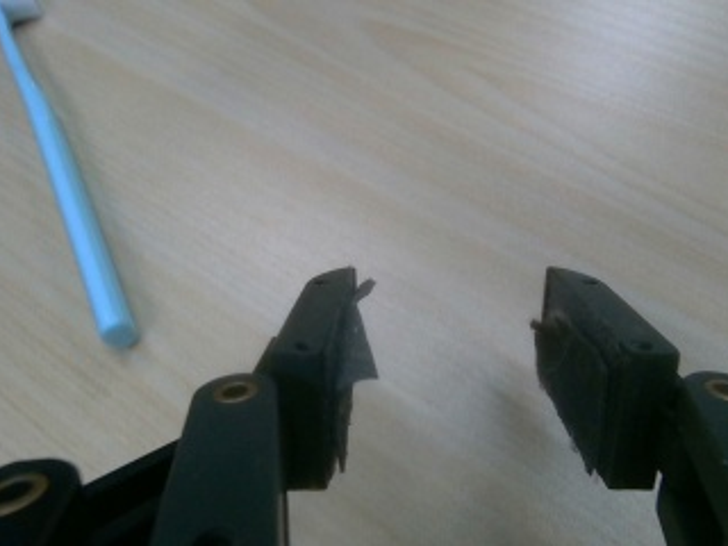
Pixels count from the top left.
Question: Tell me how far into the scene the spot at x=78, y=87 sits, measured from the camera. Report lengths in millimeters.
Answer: Approx. 196 millimetres

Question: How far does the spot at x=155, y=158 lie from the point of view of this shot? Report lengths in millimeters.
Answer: Approx. 177 millimetres

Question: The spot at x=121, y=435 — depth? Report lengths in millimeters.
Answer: Approx. 139 millimetres

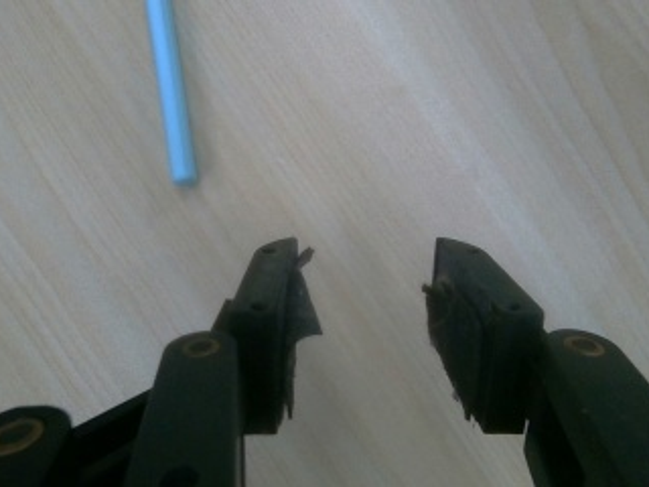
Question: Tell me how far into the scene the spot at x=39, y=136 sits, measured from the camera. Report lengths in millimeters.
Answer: Approx. 159 millimetres

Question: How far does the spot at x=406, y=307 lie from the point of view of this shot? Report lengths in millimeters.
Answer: Approx. 159 millimetres

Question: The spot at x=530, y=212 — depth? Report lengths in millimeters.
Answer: Approx. 156 millimetres

